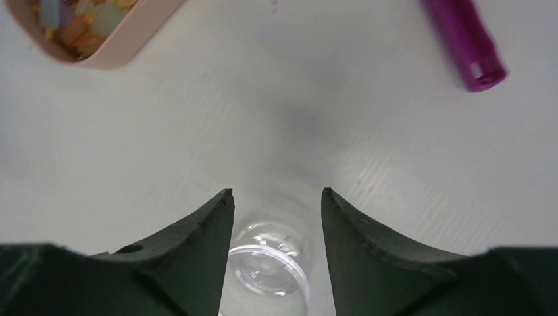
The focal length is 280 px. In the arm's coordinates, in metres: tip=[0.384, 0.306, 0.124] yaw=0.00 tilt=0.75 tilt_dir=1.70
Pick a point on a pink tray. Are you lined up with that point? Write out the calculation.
Pink tray: pixel (150, 12)
Where the gripper would land if lowered vertically: (288, 162)
Offset right in the image ~ -0.110 m
Offset up in the image ~ 0.124 m
Image right, in the arm's axes = (cos(yaw), sin(yaw)) = (cos(0.00), sin(0.00)) = (1.000, 0.000)
Image up, in the arm's axes = (-sin(yaw), cos(yaw)) = (0.000, 1.000)
Move = offset right * image right + offset up * image up = -0.110 * (1.000, 0.000) + 0.124 * (0.000, 1.000) = (-0.110, 0.124) m
Target = tip + move = (0.384, 0.306) + (-0.110, 0.124) = (0.274, 0.430) m
Length of the move = sqrt((-0.110)**2 + 0.124**2) = 0.166 m
Lined up (within 0.02 m)? 0.166 >= 0.02, so no
